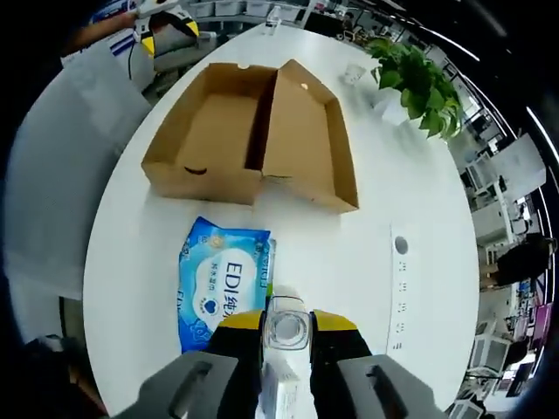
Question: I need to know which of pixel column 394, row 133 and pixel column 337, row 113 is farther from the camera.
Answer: My answer is pixel column 394, row 133.

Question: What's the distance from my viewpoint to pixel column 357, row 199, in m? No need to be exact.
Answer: About 0.27 metres.

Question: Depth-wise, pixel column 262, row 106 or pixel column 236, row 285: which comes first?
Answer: I'd say pixel column 236, row 285.

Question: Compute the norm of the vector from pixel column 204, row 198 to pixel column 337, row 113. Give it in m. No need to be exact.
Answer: 0.32 metres

